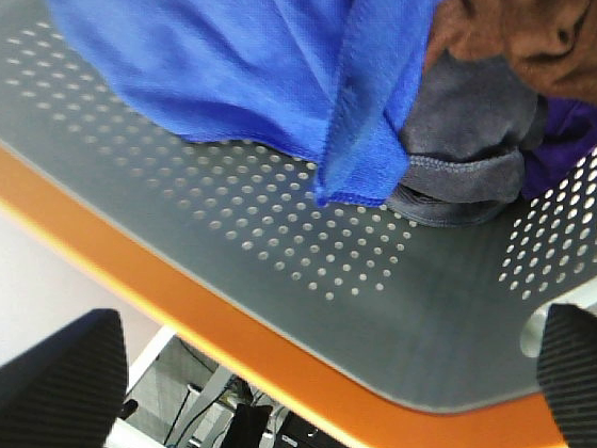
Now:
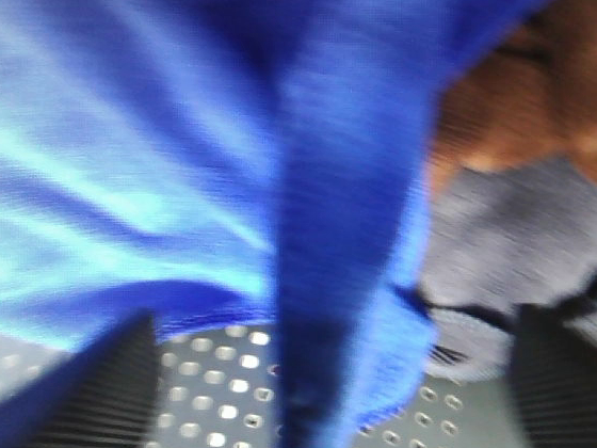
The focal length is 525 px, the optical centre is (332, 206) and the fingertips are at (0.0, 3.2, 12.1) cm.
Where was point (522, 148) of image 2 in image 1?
[481, 45]
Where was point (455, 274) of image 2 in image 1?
[428, 129]
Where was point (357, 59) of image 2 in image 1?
out of view
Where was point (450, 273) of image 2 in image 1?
[425, 128]
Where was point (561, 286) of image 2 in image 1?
[489, 138]
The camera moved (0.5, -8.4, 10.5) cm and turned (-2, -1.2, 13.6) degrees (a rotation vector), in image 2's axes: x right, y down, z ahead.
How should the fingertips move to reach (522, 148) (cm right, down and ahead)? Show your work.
Match in image 1: (481, 45)
Lens distortion: small
Corrected for the turn = (481, 45) rotated by (2, 1.2, -13.6) degrees = (450, -9)
Parallax in y = -9 - 148 = -157 px
Pixels from centre = -9 - 206 = -215 px
Depth = (focal length * move down - pixels from centre * move ahead) / parallax = (525 * (-8.4) - (-215) * 10.5) / (-157) = (-4410 - (-2257.5)) / (-157) = -2152.5 / (-157) = 13.7 cm
Right of the camera = (x - centre x) * depth / focal length = (522 - 332) * 13.7 / 525 = 5.0 cm
Down from the camera = (y - centre y) * depth / focal length = (148 - 206) * 13.7 / 525 = -1.5 cm
From the fingertips = (right, down, depth) - fingertips = (5.0, -1.5, 13.7) - (0.0, 3.2, 12.1) = (5.0, -4.7, 1.6) cm
If I closed now, would that point be between the fingertips? no
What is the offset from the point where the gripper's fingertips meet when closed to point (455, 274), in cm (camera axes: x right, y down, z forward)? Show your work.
Match in image 1: (428, 129)
Lens distortion: small
Corrected for the turn = (428, 129) rotated by (2, 1.2, -13.6) degrees = (417, 88)
Parallax in y = 88 - 274 = -186 px
Pixels from centre = 88 - 206 = -118 px
Depth = (focal length * move down - pixels from centre * move ahead) / parallax = (525 * (-8.4) - (-118) * 10.5) / (-186) = (-4410 - (-1239)) / (-186) = -3171 / (-186) = 17.0 cm
Right of the camera = (x - centre x) * depth / focal length = (455 - 332) * 17.0 / 525 = 4.0 cm
Down from the camera = (y - centre y) * depth / focal length = (274 - 206) * 17.0 / 525 = 2.2 cm
From the fingertips = (right, down, depth) - fingertips = (4.0, 2.2, 17.0) - (0.0, 3.2, 12.1) = (4.0, -1.0, 4.9) cm
If I closed now, would that point be between the fingertips? no
